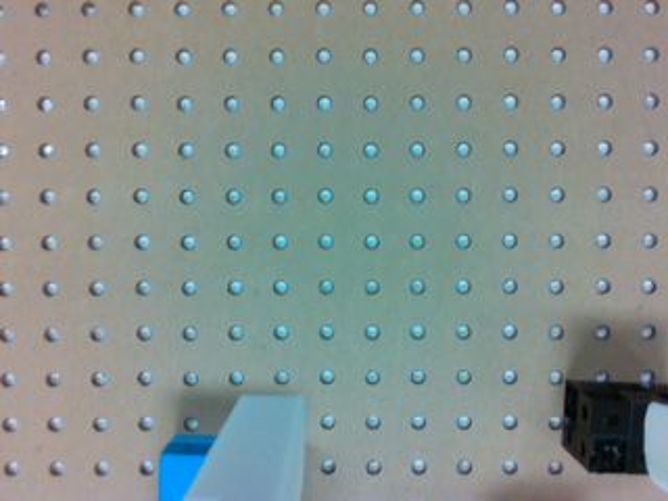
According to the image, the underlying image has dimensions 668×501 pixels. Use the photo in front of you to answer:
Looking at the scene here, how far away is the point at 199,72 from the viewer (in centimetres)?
34.8

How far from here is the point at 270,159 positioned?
35.0 cm

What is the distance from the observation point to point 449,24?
1.138 feet

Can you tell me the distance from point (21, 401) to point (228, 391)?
0.374 ft

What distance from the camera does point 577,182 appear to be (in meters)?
0.351

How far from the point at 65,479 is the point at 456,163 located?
0.277m

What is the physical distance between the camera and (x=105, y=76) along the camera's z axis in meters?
0.348

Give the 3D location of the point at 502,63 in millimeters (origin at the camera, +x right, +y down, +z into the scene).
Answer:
(90, -100, 348)

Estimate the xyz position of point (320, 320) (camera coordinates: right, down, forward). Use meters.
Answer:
(-0.008, 0.039, 0.354)

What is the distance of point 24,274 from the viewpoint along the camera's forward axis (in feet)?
1.159

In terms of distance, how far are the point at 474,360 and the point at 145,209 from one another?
0.654 ft

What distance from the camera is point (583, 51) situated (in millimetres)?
348

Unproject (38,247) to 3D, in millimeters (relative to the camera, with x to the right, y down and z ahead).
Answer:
(-162, -1, 353)

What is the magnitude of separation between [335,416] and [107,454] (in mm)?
128

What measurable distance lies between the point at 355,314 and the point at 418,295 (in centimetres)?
3.6

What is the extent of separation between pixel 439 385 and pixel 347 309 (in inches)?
2.59

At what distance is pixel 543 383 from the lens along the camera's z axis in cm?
35.5

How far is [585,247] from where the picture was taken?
1.155ft
